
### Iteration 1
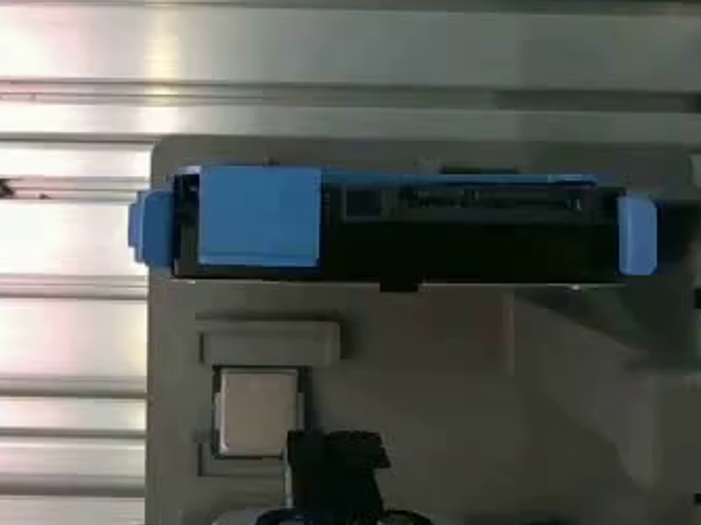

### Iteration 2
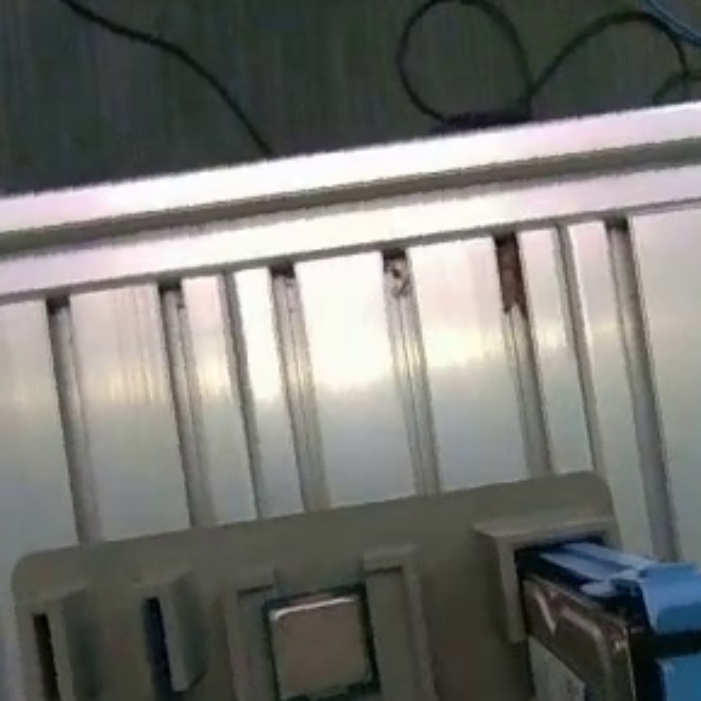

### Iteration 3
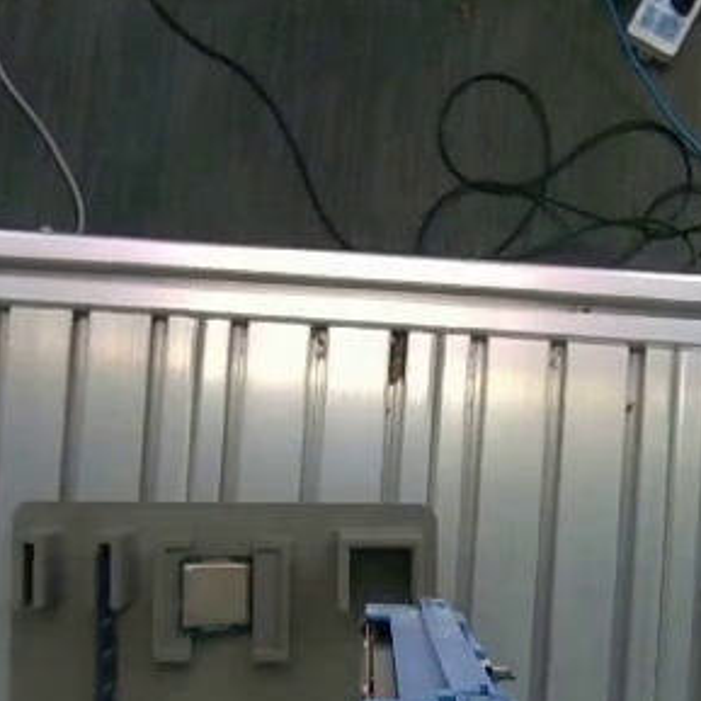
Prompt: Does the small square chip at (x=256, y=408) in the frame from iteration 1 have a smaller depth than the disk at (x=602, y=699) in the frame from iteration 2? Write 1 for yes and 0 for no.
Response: 0

